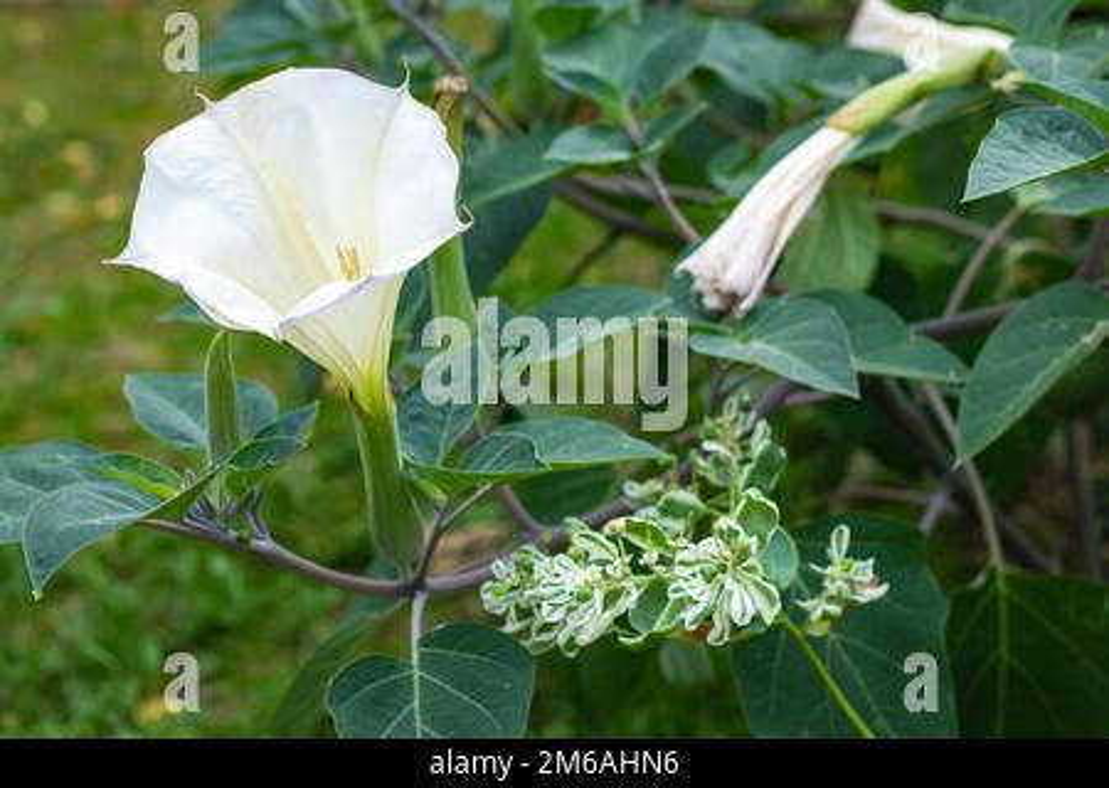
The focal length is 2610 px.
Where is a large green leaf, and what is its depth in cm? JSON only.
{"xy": [540, 451], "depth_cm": 85.2}
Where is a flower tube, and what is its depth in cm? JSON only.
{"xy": [309, 232], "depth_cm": 83.5}
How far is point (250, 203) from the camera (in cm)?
82.8
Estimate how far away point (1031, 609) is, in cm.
103.9
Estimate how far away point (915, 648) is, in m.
0.953
